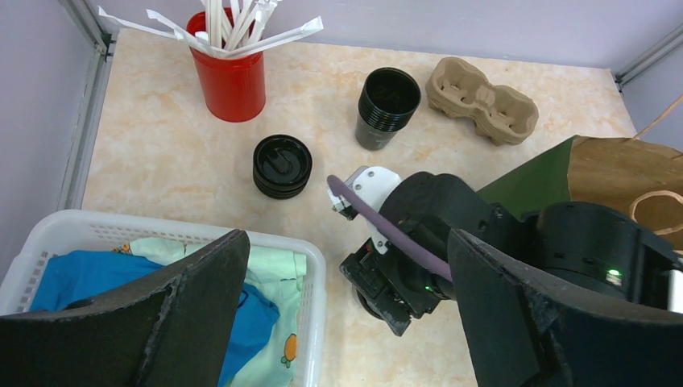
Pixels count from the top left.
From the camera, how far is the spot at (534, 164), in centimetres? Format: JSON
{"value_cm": 43.3}

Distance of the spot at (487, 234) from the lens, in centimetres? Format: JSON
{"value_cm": 23.0}

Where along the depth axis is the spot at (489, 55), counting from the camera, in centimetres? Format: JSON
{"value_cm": 79.5}

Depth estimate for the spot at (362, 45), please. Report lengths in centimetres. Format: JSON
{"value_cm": 73.9}

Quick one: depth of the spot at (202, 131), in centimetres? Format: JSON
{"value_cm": 59.8}

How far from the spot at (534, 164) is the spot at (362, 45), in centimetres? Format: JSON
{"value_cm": 46.0}

